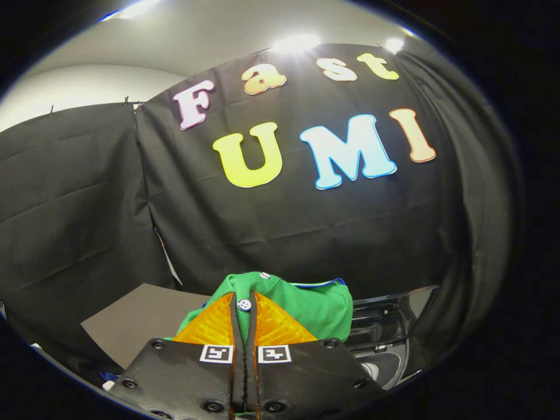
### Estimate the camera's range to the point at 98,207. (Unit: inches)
Approx. 23.6 inches.

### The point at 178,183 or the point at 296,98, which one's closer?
The point at 296,98.

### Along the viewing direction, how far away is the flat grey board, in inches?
Approx. 10.8 inches.

